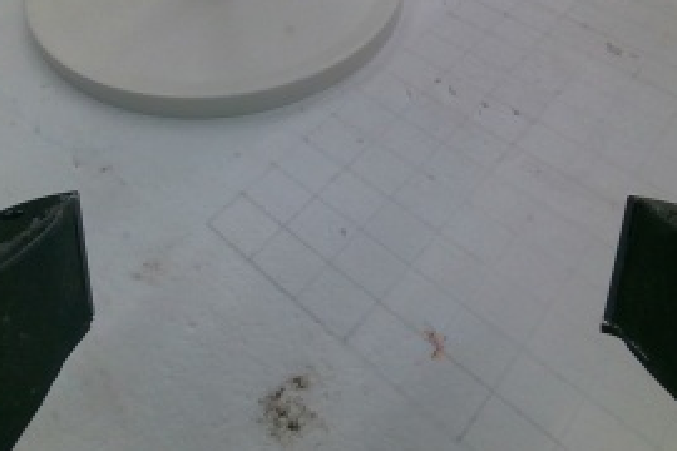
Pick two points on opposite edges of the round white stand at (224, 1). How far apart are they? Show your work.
Physical size ≈ 20.1 cm
Edge pixels: (28, 1), (399, 1)
Size in the image = 399 − 28 = 371 px
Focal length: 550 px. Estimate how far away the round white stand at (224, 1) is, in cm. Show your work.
Distance = focal length × physical size / size in the image = 550 × 20.1 / 371 = 29.8 cm
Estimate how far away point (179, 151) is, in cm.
24.6
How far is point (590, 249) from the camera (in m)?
0.21
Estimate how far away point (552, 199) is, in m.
0.23
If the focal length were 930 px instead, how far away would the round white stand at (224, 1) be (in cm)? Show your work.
Distance = focal length × physical size / size in the image = 930 × 20.1 / 371 = 50.4 cm
